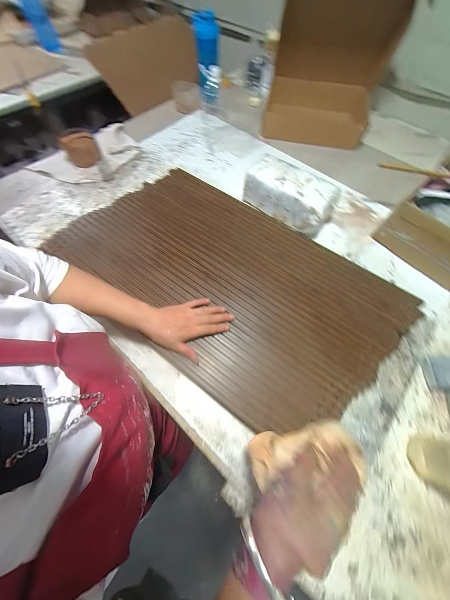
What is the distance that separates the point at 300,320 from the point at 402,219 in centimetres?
38.0

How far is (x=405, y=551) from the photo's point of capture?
34.4cm

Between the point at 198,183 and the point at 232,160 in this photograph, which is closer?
the point at 198,183

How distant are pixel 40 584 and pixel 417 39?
1459 mm

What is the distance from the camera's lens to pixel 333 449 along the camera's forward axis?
0.718 ft

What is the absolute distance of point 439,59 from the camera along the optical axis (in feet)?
2.541

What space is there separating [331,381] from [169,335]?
0.320m

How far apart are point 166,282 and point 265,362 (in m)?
0.278

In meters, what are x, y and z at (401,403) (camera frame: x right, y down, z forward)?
(0.365, 0.214, 0.429)

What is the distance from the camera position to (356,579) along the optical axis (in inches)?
12.85

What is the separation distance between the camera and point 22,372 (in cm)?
18.3

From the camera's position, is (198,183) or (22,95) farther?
(22,95)

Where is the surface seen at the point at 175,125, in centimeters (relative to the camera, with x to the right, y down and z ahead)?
(-21.0, -74.5, 88.6)

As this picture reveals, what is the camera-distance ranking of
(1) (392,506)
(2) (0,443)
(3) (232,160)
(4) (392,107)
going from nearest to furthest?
(2) (0,443), (1) (392,506), (3) (232,160), (4) (392,107)

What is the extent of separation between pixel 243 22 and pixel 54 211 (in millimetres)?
1490

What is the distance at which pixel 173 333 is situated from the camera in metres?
0.385

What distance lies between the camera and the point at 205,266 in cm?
49.8

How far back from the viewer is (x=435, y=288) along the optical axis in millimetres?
548

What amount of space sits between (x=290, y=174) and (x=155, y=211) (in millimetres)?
378

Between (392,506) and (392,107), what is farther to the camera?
(392,107)

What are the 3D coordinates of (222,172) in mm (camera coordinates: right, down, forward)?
(-8, -445, 727)

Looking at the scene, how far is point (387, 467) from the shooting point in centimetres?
39.1

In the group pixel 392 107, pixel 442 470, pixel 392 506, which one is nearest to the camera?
pixel 442 470
